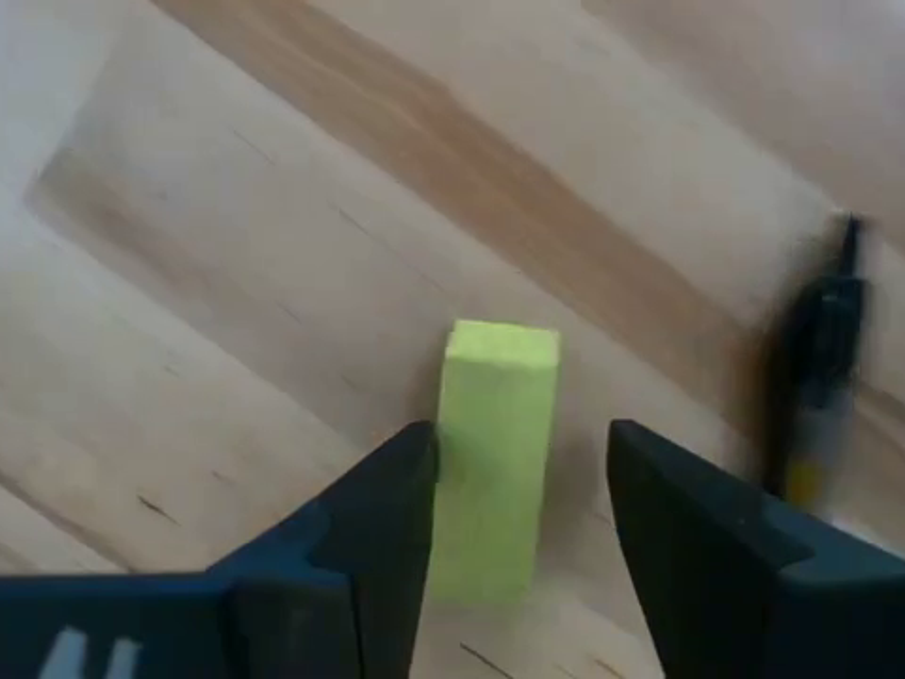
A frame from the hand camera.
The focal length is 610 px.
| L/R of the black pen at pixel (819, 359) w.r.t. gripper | right |
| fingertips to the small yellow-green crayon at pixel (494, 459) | 1 cm |
